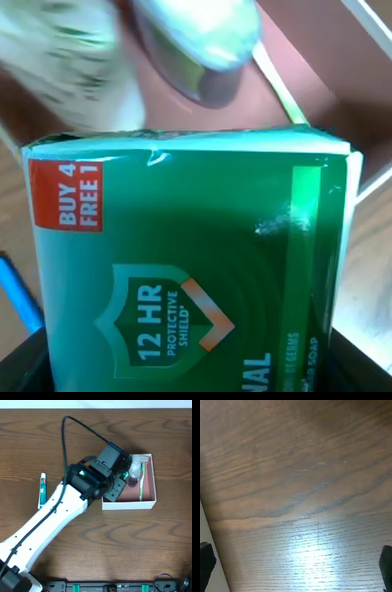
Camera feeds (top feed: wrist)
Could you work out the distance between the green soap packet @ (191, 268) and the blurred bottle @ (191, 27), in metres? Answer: 0.159 metres
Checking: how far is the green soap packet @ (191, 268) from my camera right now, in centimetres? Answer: About 6.4 centimetres.
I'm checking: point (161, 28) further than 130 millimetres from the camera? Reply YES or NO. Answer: YES.
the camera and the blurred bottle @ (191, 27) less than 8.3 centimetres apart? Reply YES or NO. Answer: NO.
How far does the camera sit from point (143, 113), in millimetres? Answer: Somewhere near 292 millimetres.
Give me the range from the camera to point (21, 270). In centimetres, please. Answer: It's roughly 29.2 centimetres from the lens.
